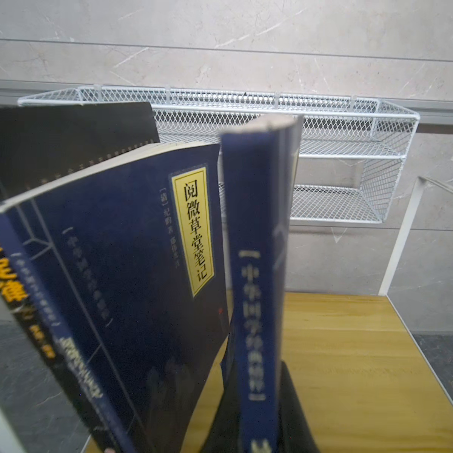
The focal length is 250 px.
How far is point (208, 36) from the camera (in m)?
0.352
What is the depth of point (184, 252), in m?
0.184
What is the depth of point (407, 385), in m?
0.232
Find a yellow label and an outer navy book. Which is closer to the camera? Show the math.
Yellow label: pixel (188, 183), depth ≈ 17.8 cm
Outer navy book: pixel (110, 239), depth ≈ 12.7 cm
Comparison: 12.7 < 17.8
Closer: outer navy book
